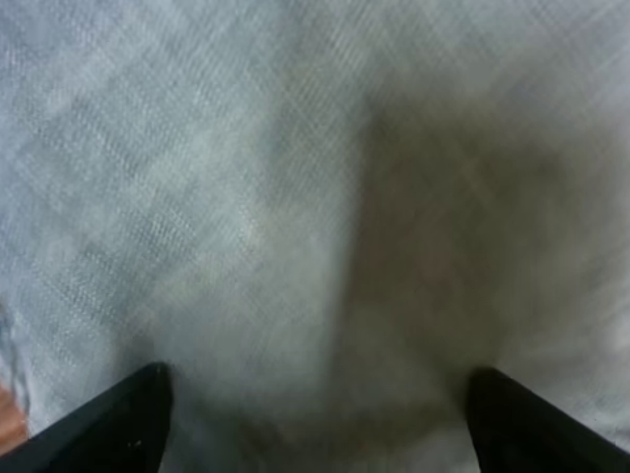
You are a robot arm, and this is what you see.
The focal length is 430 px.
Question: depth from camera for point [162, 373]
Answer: The camera sees point [162, 373] at a depth of 9.3 centimetres.

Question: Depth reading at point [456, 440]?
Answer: Point [456, 440] sits 9.7 centimetres from the camera.

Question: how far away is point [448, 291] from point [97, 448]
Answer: The distance of point [97, 448] from point [448, 291] is about 7.0 centimetres.

